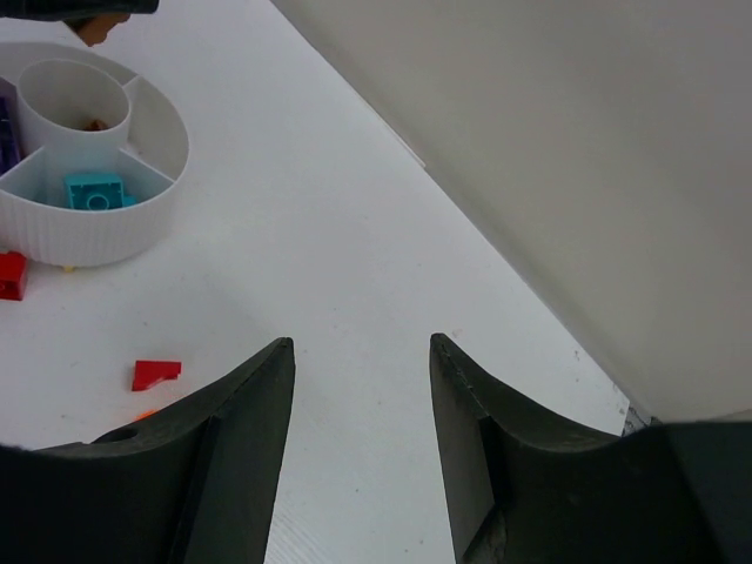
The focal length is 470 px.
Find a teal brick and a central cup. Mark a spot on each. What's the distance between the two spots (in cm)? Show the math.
Teal brick: at (94, 190), depth ≈ 30.2 cm
Central cup: at (71, 88), depth ≈ 31.4 cm
Gap across the image ≈ 7.6 cm
Depth gap = 31.4 − 30.2 = 1.2 cm
Distance = √(gap across the image² + depth gap²) = √(7.6² + 1.2²) = 7.7 cm
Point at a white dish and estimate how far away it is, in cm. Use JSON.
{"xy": [105, 236], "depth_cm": 31.6}
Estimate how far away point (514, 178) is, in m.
0.637
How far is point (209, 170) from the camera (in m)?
0.470
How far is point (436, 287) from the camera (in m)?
0.566
